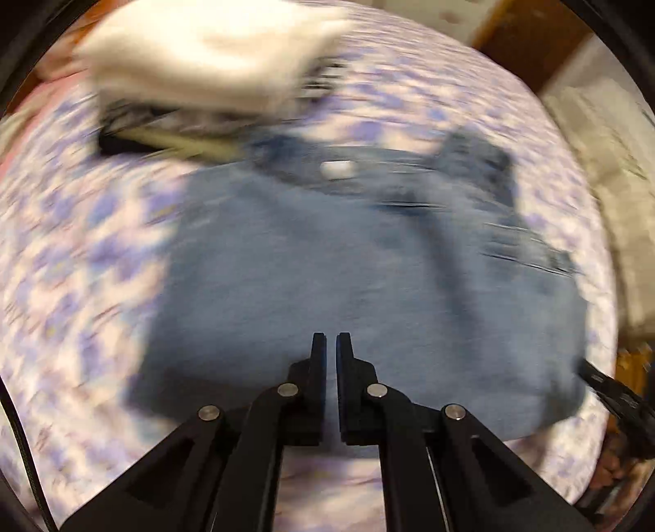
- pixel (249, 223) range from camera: 0.19 m
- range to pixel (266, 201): 0.20 m
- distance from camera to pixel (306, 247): 0.20 m
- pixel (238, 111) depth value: 0.16 m
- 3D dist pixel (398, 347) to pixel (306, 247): 0.11 m
